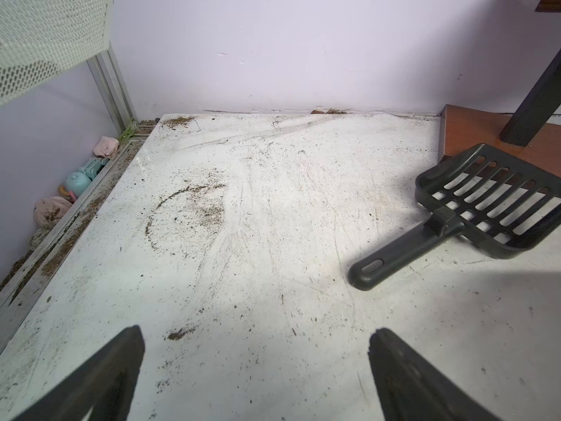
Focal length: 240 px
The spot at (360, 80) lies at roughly 39.7 cm from the camera.
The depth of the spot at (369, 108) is 42.5 cm.
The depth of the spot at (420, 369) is 7.7 cm.
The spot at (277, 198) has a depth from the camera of 27.2 cm.
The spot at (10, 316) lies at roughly 17.6 cm from the camera.
